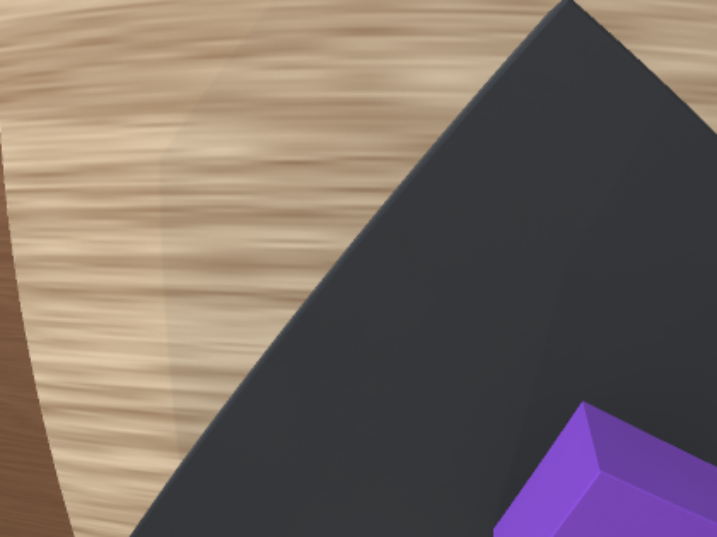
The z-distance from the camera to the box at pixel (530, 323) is 14 centimeters.
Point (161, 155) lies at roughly 19 centimeters from the camera.
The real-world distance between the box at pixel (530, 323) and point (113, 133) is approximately 13 centimeters.
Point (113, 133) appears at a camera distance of 19 centimeters.
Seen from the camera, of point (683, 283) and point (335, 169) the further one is point (335, 169).
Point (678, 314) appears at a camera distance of 13 centimeters.
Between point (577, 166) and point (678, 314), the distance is 4 centimeters.
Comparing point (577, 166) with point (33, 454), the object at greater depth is point (33, 454).
